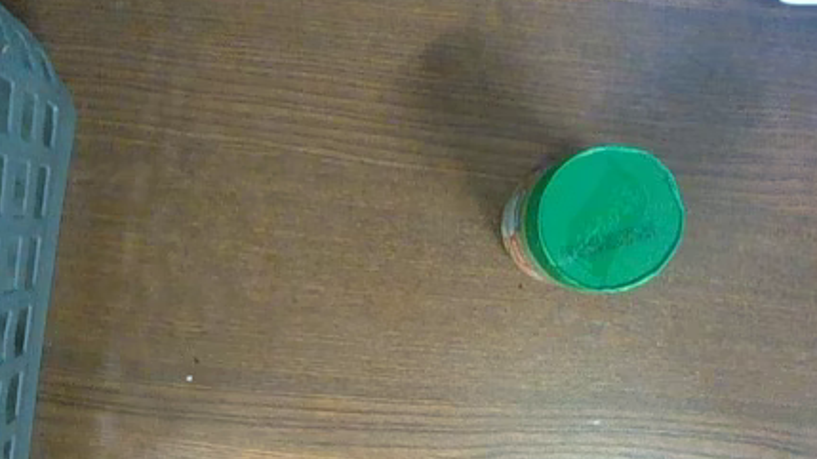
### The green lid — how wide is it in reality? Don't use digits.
three inches

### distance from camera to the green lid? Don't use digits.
eleven inches

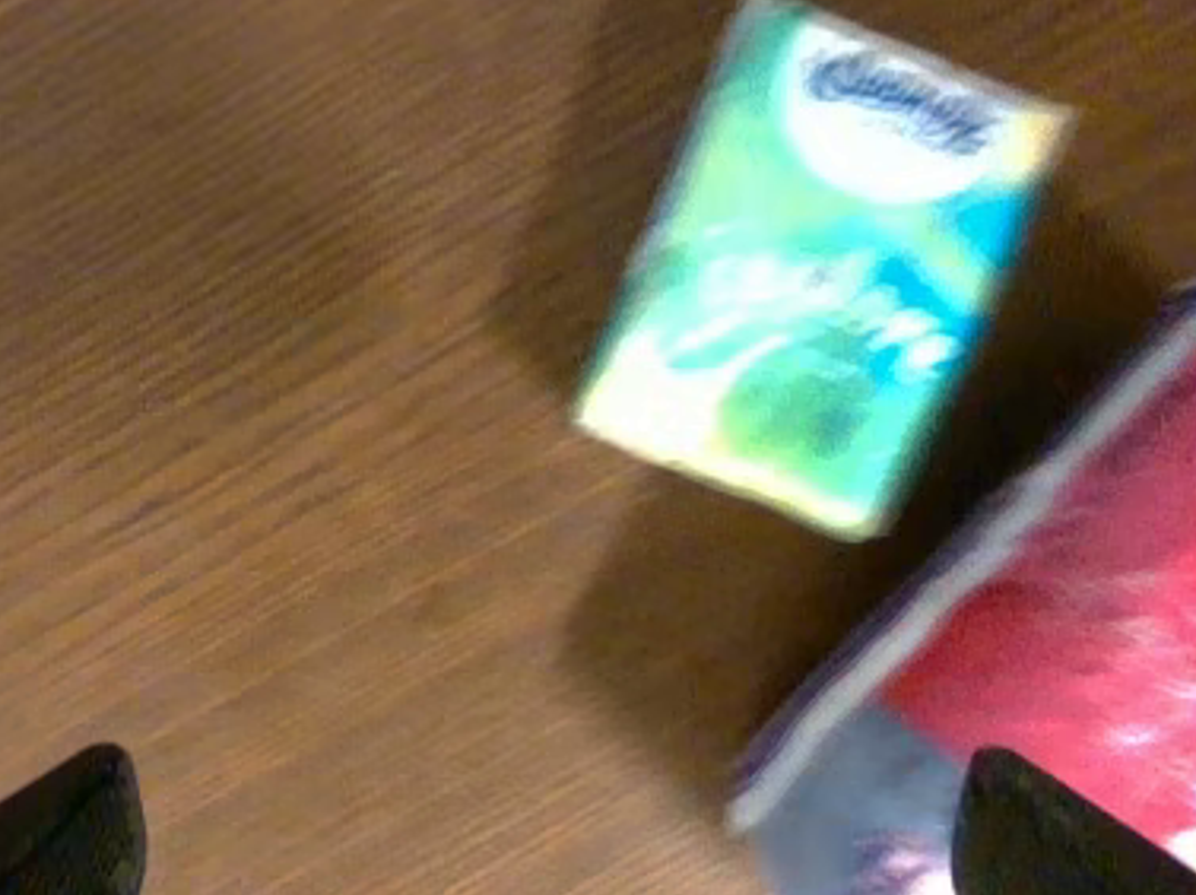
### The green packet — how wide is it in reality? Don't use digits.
two inches

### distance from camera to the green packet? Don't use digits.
six inches

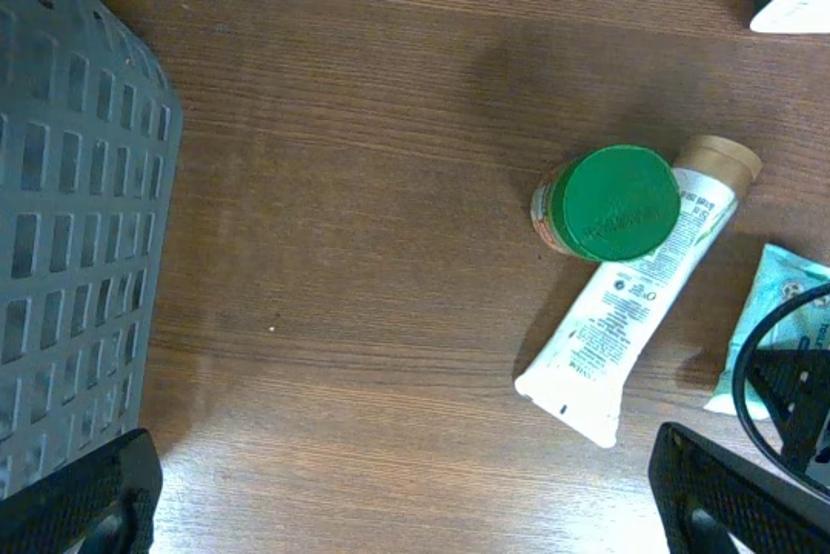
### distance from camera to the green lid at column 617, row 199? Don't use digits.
eleven inches

